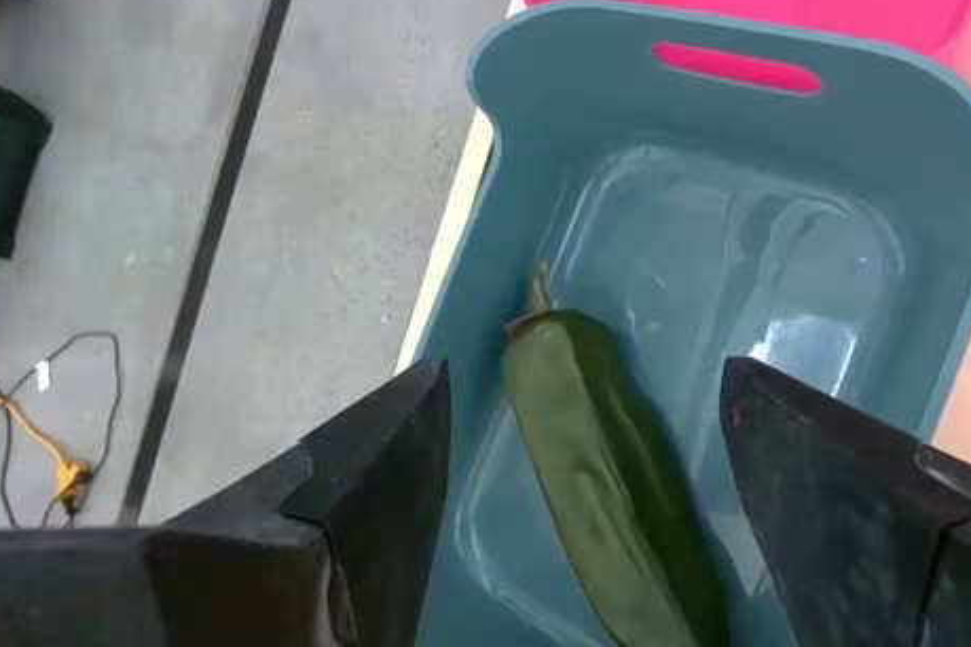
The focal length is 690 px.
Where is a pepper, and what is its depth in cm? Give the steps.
Pixel: (608, 468)
Opposite edges: (541, 488), (666, 442)
Span in the image = √((666 − 541)² + (488 − 442)²) = 133 px
Physical span ≈ 4.3 cm
Depth = focal length × physical span / span in the image = 690 × 4.3 / 133 = 22.3 cm
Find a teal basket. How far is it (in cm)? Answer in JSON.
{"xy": [766, 223], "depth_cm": 22.8}
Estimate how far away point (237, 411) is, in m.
1.472
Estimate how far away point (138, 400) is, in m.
1.633
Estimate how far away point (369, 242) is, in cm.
137.5
